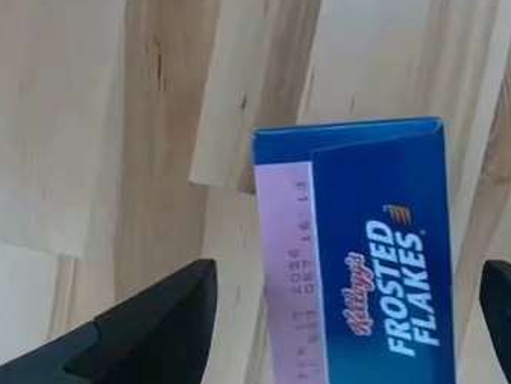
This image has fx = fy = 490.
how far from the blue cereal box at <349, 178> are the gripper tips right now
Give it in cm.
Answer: 2.4
